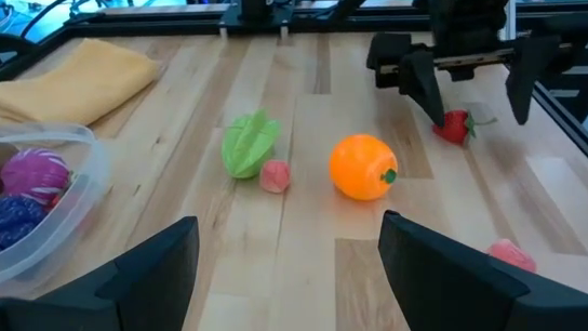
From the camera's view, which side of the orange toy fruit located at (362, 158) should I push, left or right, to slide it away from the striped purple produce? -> left
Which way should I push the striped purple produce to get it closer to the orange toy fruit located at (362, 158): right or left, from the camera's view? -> right
